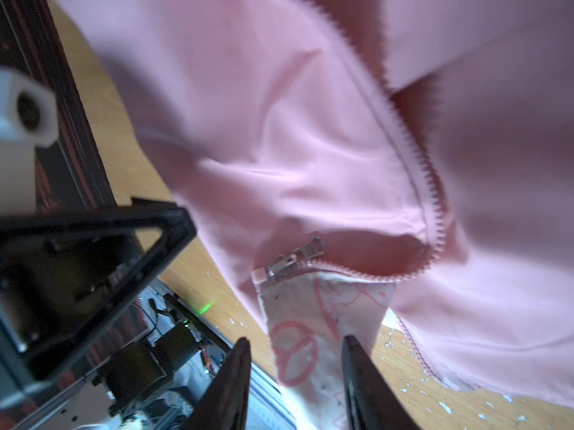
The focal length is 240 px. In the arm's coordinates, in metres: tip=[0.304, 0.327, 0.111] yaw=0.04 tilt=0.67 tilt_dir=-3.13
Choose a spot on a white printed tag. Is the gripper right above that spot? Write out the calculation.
White printed tag: pixel (314, 316)
Where the gripper would land: (289, 349)
Offset right in the picture ≈ -0.010 m (measured in the arm's xy plane; from this camera angle, the point appears right of the landing spot)
Offset up in the picture ≈ -0.021 m (measured in the arm's xy plane; from this camera angle, the point appears above the landing spot)
Picture right, in the arm's axes = (cos(yaw), sin(yaw)) = (cos(0.04), sin(0.04)) = (0.999, 0.040)
Picture up, in the arm's axes = (-sin(yaw), cos(yaw)) = (-0.040, 0.999)
Move = offset right * picture right + offset up * picture up = -0.010 * (0.999, 0.040) + (-0.021) * (-0.040, 0.999) = (-0.009, -0.021) m
New position = tip + move = (0.304, 0.327) + (-0.009, -0.021) = (0.295, 0.306) m
Length of the move = sqrt((-0.009)^2 + (-0.021)^2) = 0.023 m
Lined up (within 0.02 m)? 0.023 >= 0.02, so no
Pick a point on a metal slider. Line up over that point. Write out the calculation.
Metal slider: pixel (292, 260)
Where the gripper would land: (289, 349)
Offset right in the picture ≈ -0.032 m
Offset up in the picture ≈ 0.000 m
Picture right, in the arm's axes = (cos(yaw), sin(yaw)) = (cos(0.04), sin(0.04)) = (0.999, 0.040)
Picture up, in the arm's axes = (-sin(yaw), cos(yaw)) = (-0.040, 0.999)
Move = offset right * picture right + offset up * picture up = -0.032 * (0.999, 0.040) + 0.000 * (-0.040, 0.999) = (-0.032, -0.001) m
New position = tip + move = (0.304, 0.327) + (-0.032, -0.001) = (0.272, 0.326) m
Length of the move = sqrt((-0.032)^2 + (-0.001)^2) = 0.032 m
Lined up to begin with (within 0.02 m)? 0.032 >= 0.02, so no
